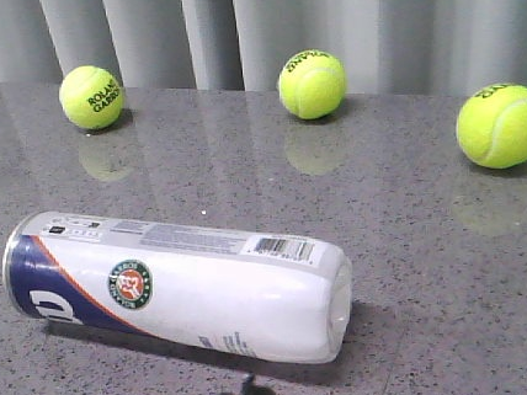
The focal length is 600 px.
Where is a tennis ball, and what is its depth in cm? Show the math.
Location: (502, 123)
Opposite edges: (503, 84), (503, 167)
Span in pixels = 167 - 84 = 83 px
True span ≈ 6.3 cm
Depth = focal length * true span / span in pixels = 600 * 6.3 / 83 = 45.5 cm
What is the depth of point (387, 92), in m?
0.67
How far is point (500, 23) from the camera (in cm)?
58.4
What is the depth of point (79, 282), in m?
0.35
